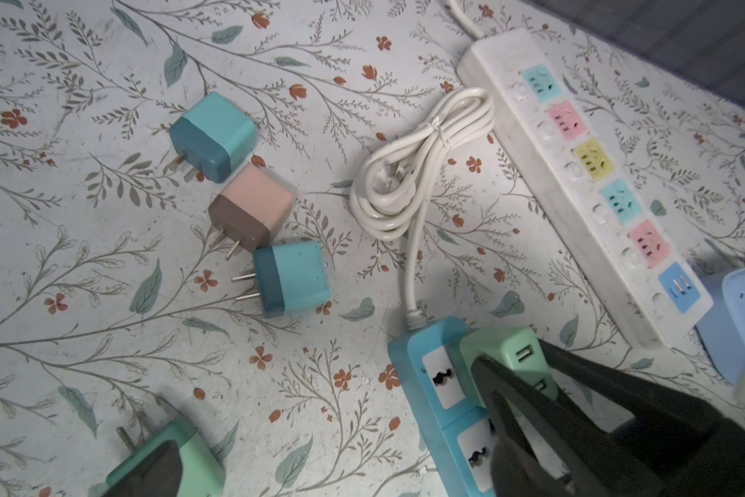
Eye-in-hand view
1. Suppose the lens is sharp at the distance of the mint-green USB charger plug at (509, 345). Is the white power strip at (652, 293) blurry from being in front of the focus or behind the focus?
behind the focus
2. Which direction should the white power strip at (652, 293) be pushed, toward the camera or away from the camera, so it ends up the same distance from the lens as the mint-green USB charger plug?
toward the camera
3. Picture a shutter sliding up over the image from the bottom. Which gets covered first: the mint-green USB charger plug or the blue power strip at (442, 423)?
the blue power strip
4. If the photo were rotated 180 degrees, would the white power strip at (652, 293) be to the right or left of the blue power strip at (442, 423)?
left
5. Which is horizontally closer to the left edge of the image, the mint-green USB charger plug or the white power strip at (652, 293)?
the mint-green USB charger plug
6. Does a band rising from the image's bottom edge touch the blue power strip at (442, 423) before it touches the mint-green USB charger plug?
yes
